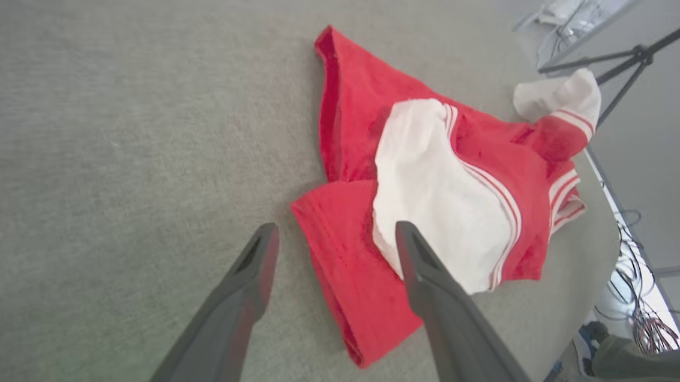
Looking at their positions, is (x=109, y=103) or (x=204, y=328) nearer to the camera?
(x=204, y=328)

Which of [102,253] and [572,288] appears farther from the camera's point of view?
[572,288]

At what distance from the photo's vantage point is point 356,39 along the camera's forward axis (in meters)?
0.282

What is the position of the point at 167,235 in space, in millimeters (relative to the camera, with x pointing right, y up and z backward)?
(-87, -22, -148)

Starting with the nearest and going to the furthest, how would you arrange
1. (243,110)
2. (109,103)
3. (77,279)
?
(77,279) → (109,103) → (243,110)

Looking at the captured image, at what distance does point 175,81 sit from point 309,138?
0.301 ft

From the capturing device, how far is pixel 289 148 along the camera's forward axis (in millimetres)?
199

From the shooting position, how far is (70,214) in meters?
0.132

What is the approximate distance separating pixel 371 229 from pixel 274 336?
0.257ft

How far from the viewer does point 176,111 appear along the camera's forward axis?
0.173 meters

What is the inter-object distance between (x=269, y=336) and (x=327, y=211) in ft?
0.237

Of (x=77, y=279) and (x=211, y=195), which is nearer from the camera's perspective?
(x=77, y=279)

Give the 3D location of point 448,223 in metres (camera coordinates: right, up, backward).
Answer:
(0.070, -0.021, -0.191)

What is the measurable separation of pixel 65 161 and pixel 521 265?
0.306m

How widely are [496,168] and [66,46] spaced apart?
0.993 feet

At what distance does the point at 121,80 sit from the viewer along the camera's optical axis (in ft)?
0.545

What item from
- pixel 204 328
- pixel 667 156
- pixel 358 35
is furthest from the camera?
pixel 667 156

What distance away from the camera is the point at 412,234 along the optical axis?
9.3 cm

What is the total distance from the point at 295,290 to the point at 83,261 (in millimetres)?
101

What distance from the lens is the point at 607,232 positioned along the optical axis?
405 millimetres

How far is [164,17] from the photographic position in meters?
0.197

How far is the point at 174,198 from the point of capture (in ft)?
0.509

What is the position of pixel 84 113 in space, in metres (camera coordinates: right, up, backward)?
(-0.135, 0.041, -0.150)
